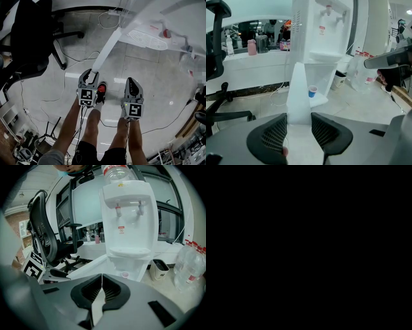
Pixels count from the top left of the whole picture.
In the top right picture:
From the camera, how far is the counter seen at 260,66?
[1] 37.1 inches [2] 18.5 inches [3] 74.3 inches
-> 2
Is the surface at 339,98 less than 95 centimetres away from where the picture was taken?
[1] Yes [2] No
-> 1
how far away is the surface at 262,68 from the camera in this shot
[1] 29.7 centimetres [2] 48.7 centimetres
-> 2
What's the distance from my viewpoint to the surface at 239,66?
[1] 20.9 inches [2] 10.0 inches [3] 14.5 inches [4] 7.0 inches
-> 3
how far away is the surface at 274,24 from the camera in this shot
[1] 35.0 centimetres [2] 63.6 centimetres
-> 2
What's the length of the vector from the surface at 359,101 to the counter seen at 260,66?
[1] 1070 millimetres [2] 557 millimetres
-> 1
